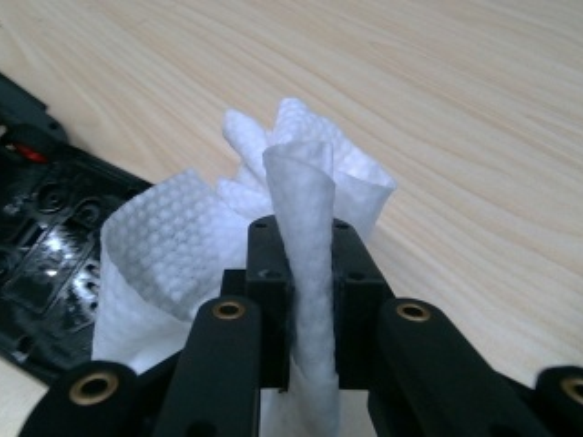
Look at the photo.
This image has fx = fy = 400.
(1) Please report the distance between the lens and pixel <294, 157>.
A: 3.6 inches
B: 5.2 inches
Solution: A
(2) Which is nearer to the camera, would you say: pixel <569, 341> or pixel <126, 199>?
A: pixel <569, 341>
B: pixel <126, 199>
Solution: B
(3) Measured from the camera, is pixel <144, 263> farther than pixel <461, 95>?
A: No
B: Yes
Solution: A
